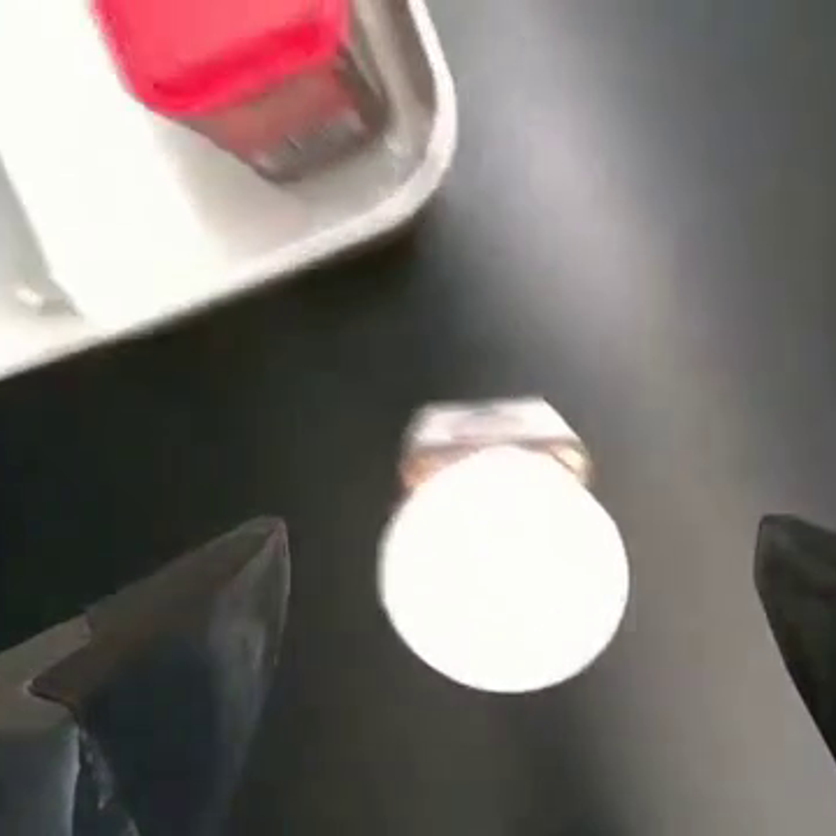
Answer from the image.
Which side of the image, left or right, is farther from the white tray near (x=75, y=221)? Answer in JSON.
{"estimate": "right"}
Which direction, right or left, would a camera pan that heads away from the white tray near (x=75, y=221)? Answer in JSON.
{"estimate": "right"}
